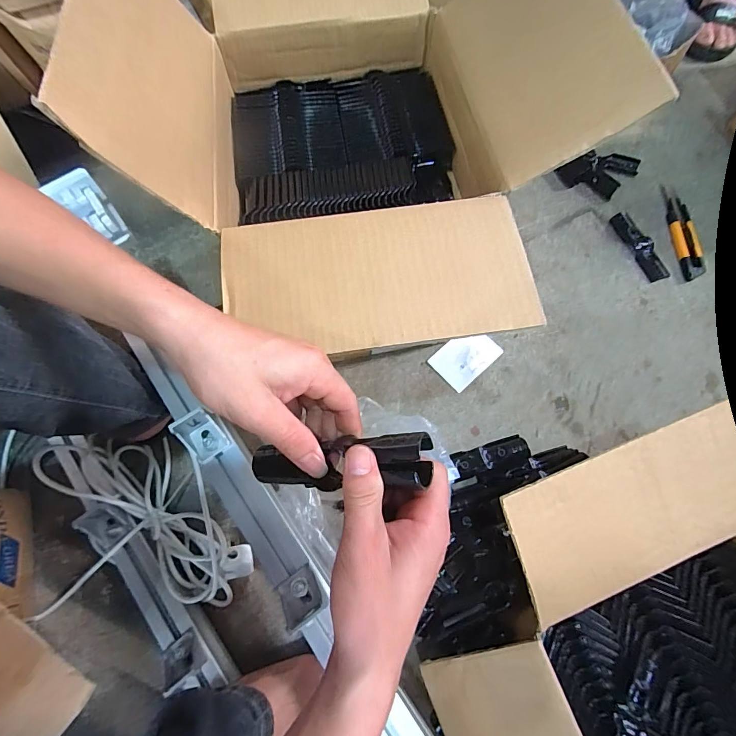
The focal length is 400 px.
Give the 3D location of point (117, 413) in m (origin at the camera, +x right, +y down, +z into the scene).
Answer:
(-0.253, 0.046, 0.405)

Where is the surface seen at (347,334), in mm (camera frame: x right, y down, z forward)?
(-17, -27, 323)

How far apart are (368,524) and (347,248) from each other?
23.0 centimetres

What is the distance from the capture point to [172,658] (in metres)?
0.437

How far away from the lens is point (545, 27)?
1.366ft

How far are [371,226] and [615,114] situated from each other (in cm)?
21.6

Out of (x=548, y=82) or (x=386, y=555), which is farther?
(x=548, y=82)

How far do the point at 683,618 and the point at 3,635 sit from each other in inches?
26.99

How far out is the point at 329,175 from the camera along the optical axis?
48.3 cm

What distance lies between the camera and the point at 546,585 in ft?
1.172

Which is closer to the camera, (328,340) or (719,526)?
(328,340)

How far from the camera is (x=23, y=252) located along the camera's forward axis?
0.764ft

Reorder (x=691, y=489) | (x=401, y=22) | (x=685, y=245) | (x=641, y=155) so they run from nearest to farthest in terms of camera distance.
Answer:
(x=691, y=489), (x=401, y=22), (x=685, y=245), (x=641, y=155)

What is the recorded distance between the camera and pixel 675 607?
16.63 inches

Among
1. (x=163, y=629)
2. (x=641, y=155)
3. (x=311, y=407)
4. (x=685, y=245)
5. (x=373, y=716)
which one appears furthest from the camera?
(x=641, y=155)

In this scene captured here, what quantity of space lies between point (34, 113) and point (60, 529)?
0.618 meters

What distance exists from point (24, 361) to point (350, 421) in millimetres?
229

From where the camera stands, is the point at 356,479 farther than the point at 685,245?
No

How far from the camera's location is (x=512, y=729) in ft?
1.192

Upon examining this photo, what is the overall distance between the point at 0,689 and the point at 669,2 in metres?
1.298

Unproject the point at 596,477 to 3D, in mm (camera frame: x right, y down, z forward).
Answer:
(203, 97, 358)

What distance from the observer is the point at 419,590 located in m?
0.230

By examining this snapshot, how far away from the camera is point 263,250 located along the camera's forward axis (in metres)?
0.351
